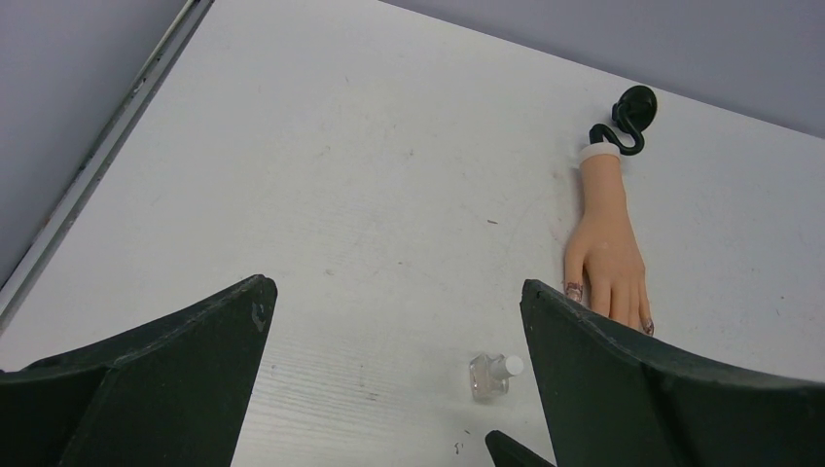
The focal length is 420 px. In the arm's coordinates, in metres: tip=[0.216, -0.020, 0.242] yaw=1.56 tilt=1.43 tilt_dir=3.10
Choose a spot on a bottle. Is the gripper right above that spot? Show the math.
Bottle: at (493, 369)
Spot straight below the gripper: (335, 400)
Offset right in the picture ≈ 0.124 m
Offset up in the picture ≈ 0.024 m
Picture right, in the arm's axes = (cos(yaw), sin(yaw)) = (cos(1.56), sin(1.56)) = (0.011, 1.000)
Picture up, in the arm's axes = (-sin(yaw), cos(yaw)) = (-1.000, 0.011)
Move = offset right * picture right + offset up * picture up = 0.124 * (0.011, 1.000) + 0.024 * (-1.000, 0.011) = (-0.023, 0.124) m
Goal = tip + move = (0.216, -0.020) + (-0.023, 0.124) = (0.193, 0.104) m
Distance to move = sqrt((-0.023)^2 + 0.124^2) = 0.126 m
Lined up (within 0.02 m)? 0.126 >= 0.02, so no
